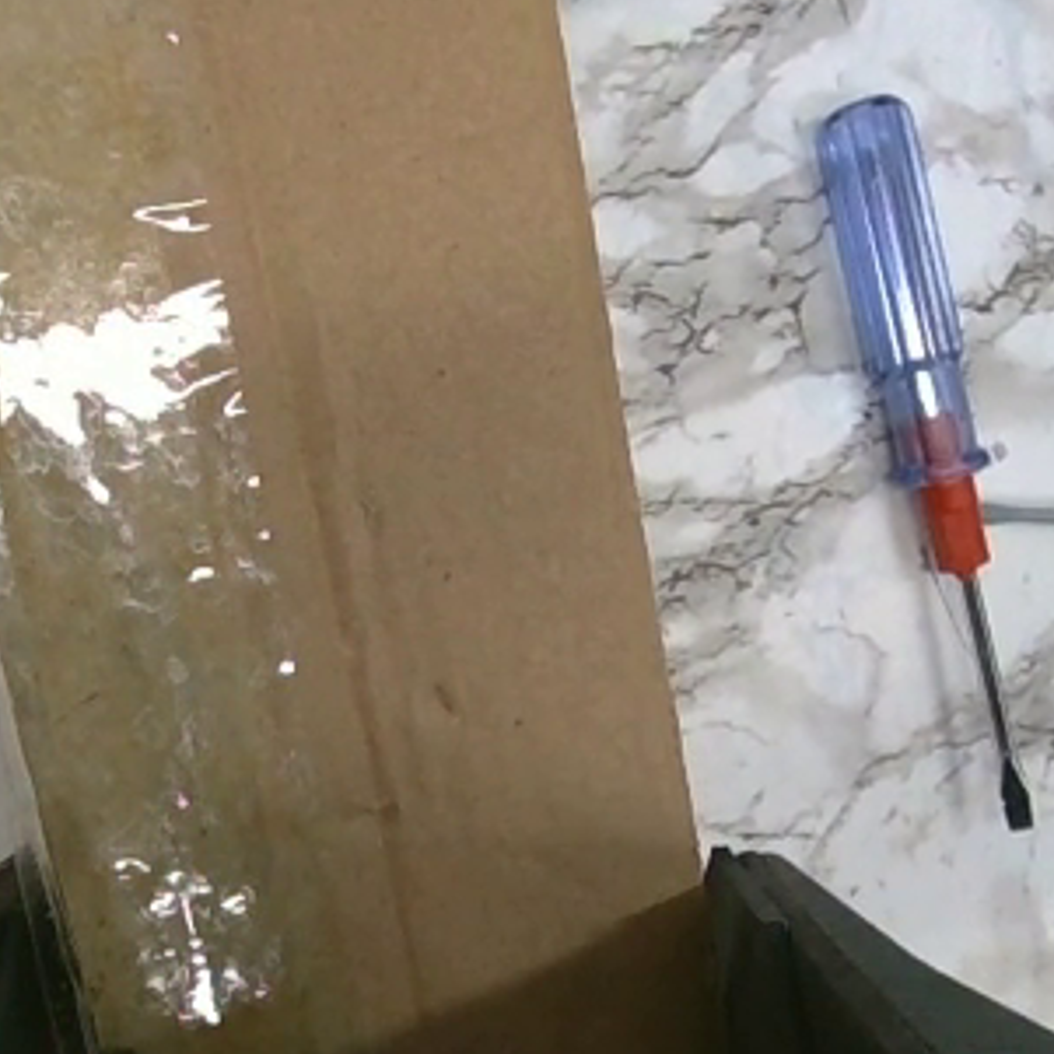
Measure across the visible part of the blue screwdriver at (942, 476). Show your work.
Real size ≈ 19.4 cm
Edge pixels: (857, 101), (1022, 828)
Apparent size = sqrt((1022 - 857)^2 + (828 - 101)^2) = 745 px
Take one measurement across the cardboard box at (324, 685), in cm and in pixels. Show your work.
Real size ≈ 5.8 cm
Edge pixels: (12, 735), (655, 633)
Apparent size = sqrt((655 - 12)^2 + (735 - 633)^2) = 651 px
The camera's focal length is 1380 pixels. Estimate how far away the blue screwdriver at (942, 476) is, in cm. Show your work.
Distance = focal length * real size / apparent size = 1380 * 19.4 / 745 = 35.9 cm
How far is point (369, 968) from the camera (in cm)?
12.2
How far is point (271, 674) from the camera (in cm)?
11.7
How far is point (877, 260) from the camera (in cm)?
34.4
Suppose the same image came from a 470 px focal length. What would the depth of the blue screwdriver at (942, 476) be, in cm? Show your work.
Distance = focal length * real size / apparent size = 470 * 19.4 / 745 = 12.2 cm
